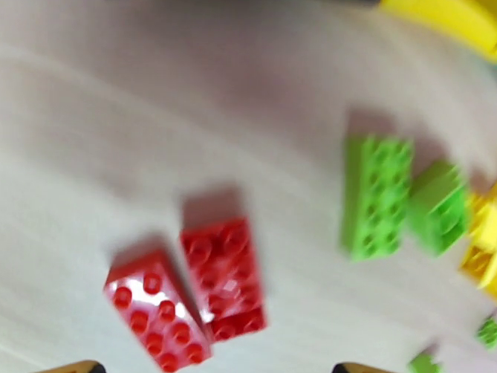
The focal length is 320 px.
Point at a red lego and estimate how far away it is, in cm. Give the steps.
Location: (235, 325)
Edge pixels: (212, 332), (265, 317)
Size in pixels = √((265 − 212)² + (332 − 317)²) = 55 px
Actual size ≈ 2.8 cm
Depth = focal length × actual size / size in pixels = 320 × 2.8 / 55 = 16.3 cm
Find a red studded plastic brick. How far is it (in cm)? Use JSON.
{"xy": [143, 289], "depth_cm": 14.2}
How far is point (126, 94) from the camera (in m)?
0.13
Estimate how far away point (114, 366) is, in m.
0.18
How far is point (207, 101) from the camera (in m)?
0.14
